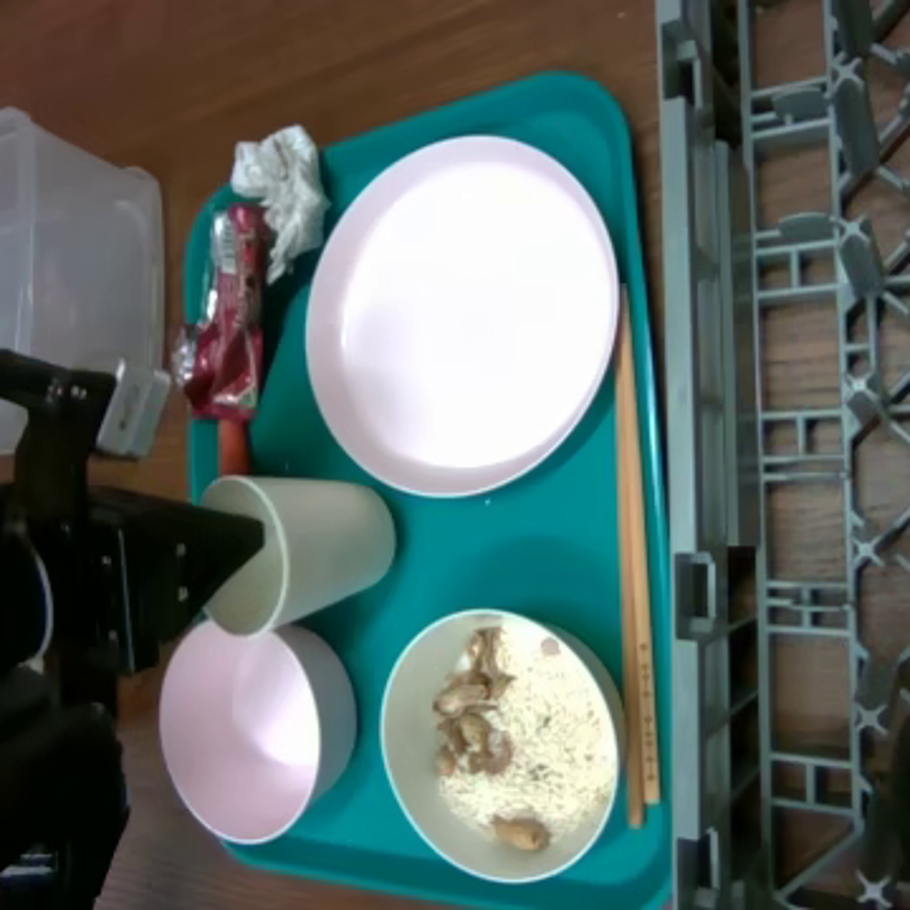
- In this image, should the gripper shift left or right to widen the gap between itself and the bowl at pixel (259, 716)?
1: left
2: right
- 2: right
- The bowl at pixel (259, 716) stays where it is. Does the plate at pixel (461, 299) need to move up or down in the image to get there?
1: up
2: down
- 2: down
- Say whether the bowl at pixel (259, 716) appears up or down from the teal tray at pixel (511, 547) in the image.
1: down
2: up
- 1: down
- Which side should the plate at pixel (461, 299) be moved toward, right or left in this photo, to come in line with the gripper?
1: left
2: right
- 2: right
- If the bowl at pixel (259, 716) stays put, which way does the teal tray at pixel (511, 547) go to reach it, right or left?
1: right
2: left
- 2: left
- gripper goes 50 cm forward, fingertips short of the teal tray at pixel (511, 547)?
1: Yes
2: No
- 2: No
